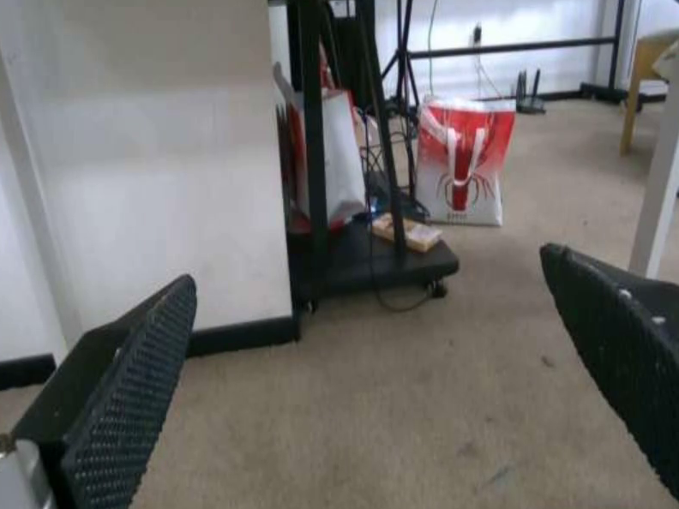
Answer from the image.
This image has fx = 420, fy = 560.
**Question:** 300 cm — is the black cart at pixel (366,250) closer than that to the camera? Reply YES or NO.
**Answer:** YES

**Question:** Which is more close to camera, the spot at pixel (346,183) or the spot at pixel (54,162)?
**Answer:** the spot at pixel (54,162)

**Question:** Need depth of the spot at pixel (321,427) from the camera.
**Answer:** ~73.9 cm

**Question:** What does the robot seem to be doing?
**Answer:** Moving or looking around with its gripper open and empty

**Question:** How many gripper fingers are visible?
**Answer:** There are two gripper fingers.

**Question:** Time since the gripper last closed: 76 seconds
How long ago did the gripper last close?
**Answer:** 76 seconds

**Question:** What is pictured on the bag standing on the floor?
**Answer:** A red lobster or crayfish

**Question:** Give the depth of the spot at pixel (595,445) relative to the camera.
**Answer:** ~68.0 cm

